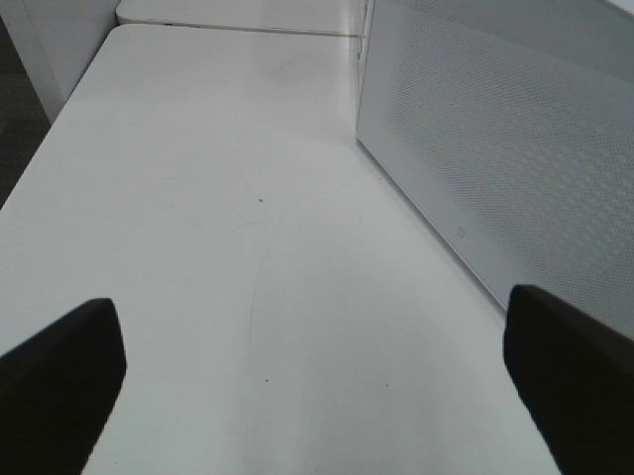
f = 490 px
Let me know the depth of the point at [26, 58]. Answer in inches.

Roughly 21.3 in.

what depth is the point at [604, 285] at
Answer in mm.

Somewhere near 318 mm.

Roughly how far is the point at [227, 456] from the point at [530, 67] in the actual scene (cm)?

~32.8 cm

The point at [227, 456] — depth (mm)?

339 mm.

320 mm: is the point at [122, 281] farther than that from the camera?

yep

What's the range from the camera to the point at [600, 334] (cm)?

Roughly 9.3 cm.

